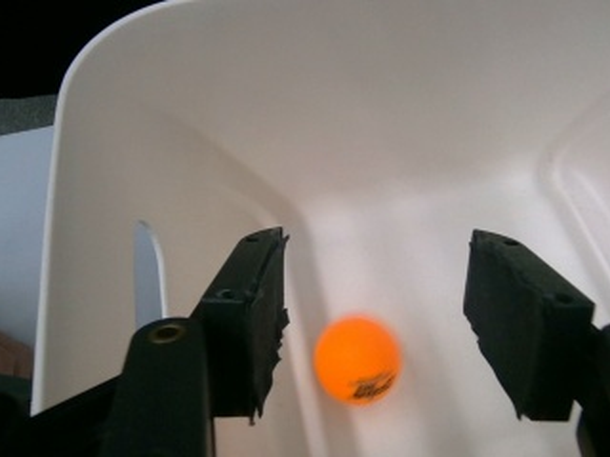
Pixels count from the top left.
How broad is the orange ball at column 357, row 357? Answer in cm. Digits only. Answer: 4.4
distance from the bin at column 382, row 124 to the orange ball at column 357, row 357? Answer in cm. Digits only. Answer: 11.7
